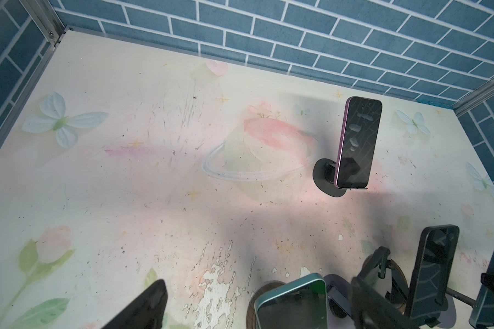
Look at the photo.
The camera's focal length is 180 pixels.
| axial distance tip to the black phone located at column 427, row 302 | 4 in |
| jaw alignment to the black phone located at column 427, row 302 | 10 in to the right, 7 in down |
